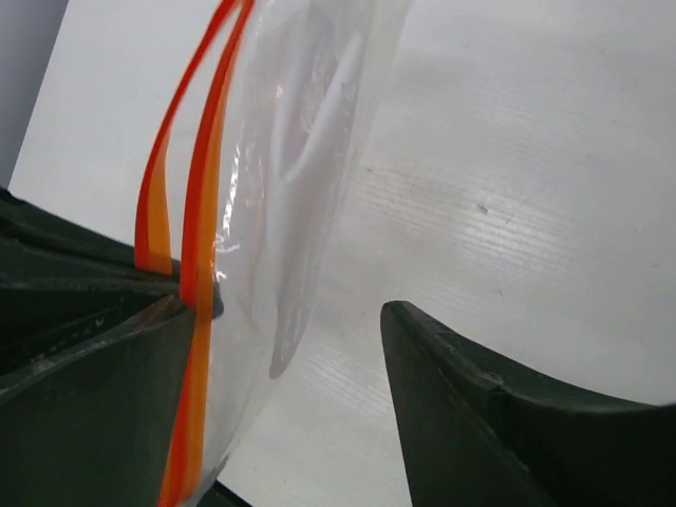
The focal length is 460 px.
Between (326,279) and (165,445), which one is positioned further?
(326,279)

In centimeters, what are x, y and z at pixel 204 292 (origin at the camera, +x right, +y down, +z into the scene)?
(-5.2, 1.5, 17.4)

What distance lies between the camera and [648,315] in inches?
12.16

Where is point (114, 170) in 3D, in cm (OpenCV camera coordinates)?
(-23.6, -8.8, 45.9)

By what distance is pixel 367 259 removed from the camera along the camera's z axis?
14.52 inches

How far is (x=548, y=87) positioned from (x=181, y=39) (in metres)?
0.336

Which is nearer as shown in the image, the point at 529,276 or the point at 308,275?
the point at 529,276

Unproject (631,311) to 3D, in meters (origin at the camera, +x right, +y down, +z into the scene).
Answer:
(0.188, 0.037, 0.312)

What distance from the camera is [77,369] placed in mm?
80

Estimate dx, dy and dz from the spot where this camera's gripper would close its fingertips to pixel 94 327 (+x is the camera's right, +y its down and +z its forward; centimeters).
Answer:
(-7.0, 0.9, 0.8)

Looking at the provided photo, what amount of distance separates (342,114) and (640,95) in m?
0.204

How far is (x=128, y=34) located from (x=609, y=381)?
531mm

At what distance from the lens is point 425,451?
0.106m

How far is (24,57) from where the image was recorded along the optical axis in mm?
507

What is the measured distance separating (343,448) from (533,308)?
0.180 metres

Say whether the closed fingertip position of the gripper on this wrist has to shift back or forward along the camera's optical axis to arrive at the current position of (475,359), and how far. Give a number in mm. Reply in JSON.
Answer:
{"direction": "back", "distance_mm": 52}

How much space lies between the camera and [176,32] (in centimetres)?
44.1

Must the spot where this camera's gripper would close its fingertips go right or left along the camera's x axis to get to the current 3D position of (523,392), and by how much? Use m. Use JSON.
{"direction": "right", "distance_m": 0.047}

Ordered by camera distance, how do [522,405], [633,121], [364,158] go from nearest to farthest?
[522,405] → [633,121] → [364,158]

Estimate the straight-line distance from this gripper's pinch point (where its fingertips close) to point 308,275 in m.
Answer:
0.234

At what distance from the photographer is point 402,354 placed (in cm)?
12.5

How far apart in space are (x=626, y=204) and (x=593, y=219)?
21 millimetres

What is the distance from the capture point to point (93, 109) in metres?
0.472

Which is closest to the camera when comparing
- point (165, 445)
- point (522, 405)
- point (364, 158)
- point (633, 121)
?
point (522, 405)

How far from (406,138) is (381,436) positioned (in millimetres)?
233

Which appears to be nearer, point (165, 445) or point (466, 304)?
point (165, 445)

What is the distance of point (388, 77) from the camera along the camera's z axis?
37.1cm
